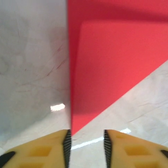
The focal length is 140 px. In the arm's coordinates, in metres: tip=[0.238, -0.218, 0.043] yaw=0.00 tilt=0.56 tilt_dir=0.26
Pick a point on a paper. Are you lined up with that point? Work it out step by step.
Paper: pixel (115, 59)
Where the gripper would land: (69, 117)
Error right in the image ≈ 0.044 m
Error up in the image ≈ 0.046 m
Image right, in the arm's axes = (cos(yaw), sin(yaw)) = (cos(0.00), sin(0.00)) = (1.000, 0.000)
Image up, in the arm's axes = (-sin(yaw), cos(yaw)) = (0.000, 1.000)
Move = error right × image right + error up × image up = 0.044 × (1.000, 0.000) + 0.046 × (0.000, 1.000) = (0.044, 0.046) m
New position = tip + move = (0.238, -0.218) + (0.044, 0.046) = (0.282, -0.172) m
Length of the move = √(0.044² + 0.046²) = 0.064 m
Lined up (within 0.02 m)? 0.064 ≥ 0.02, so no
